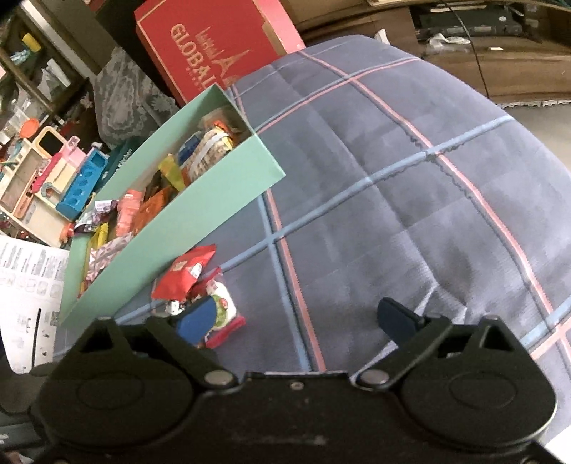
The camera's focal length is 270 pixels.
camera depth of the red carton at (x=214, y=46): 47.5 centimetres
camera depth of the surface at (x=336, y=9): 48.5 centimetres
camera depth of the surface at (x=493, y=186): 16.0 centimetres
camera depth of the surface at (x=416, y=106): 23.3 centimetres
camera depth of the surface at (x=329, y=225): 20.7 centimetres
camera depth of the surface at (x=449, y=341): 7.1 centimetres
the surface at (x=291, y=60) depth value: 42.3 centimetres
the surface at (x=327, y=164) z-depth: 23.9 centimetres
